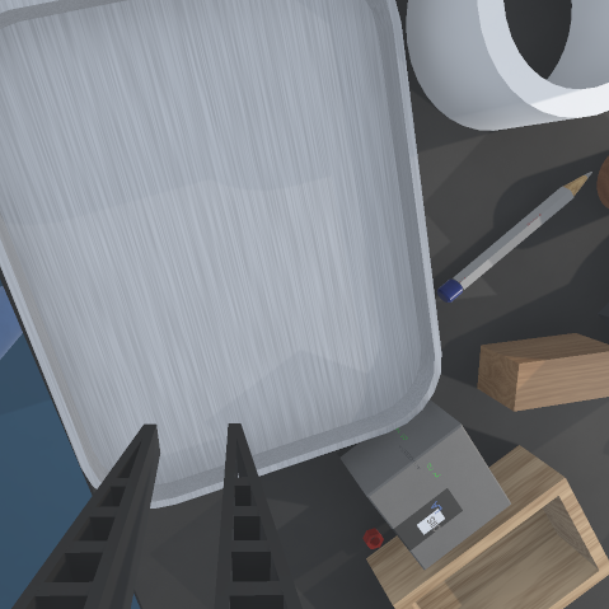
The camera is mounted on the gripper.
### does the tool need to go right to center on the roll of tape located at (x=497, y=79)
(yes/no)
yes

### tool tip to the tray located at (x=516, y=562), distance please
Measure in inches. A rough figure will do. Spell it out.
eleven inches

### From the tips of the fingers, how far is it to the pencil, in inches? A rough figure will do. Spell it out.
eight inches

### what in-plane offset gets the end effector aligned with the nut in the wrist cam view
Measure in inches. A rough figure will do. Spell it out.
four inches right, six inches down

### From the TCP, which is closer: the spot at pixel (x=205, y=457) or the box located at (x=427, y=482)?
the spot at pixel (x=205, y=457)

